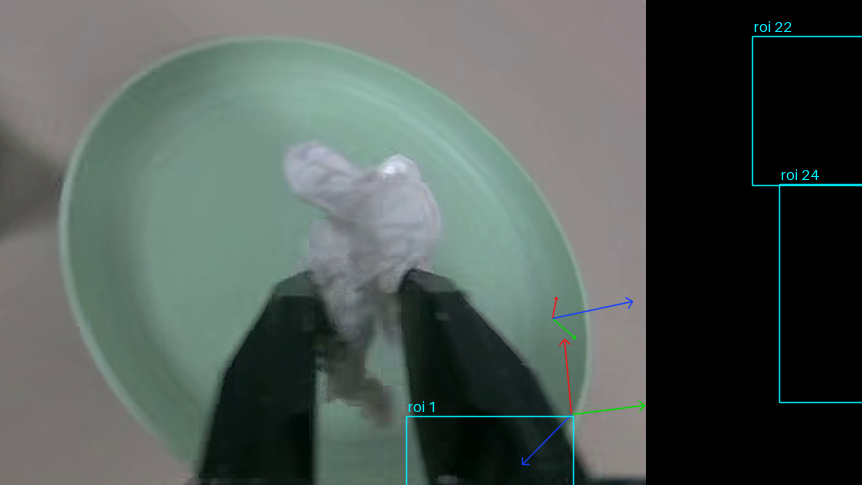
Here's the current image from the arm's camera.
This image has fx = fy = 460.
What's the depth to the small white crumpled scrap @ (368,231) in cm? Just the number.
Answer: 9.2
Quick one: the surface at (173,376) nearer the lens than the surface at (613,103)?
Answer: Yes
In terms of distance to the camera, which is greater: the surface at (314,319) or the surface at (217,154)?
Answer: surface at (217,154)
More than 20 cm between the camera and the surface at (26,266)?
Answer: No
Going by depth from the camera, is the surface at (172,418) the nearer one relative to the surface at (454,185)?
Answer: Yes
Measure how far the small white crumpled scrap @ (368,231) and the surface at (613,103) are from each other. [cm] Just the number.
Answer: 35.4
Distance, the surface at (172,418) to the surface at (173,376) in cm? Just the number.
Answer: 1.4
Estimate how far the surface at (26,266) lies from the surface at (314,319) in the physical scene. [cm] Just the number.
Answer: 11.7
